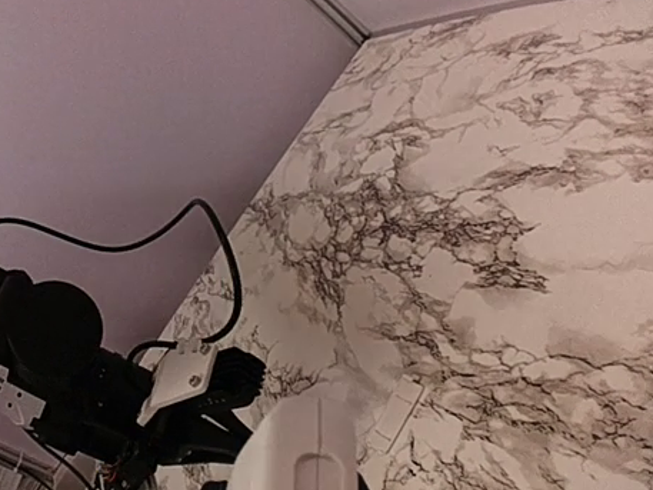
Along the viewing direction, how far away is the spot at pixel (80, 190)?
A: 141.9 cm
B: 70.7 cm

B

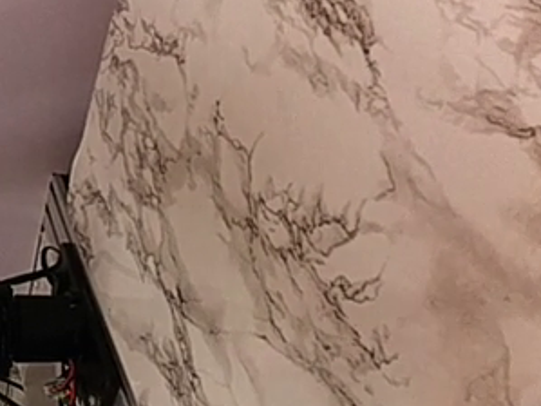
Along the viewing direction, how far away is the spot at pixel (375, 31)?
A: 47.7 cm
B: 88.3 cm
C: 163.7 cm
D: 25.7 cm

D

